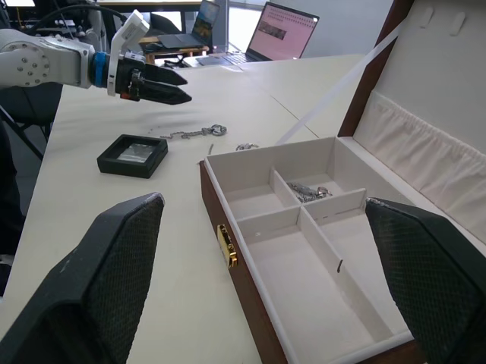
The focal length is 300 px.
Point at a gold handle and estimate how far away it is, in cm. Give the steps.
Position in the image: (228, 249)
Edges: (219, 224), (234, 266)
Apparent size = sqrt((234 - 219)^2 + (266 - 224)^2) = 45 px
Real size ≈ 3.7 cm
Depth = focal length * real size / apparent size = 300 * 3.7 / 45 = 24.7 cm
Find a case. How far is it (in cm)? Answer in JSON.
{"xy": [302, 261], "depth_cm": 27.5}
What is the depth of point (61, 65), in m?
0.384
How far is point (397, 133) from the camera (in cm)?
30.2
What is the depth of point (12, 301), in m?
0.242
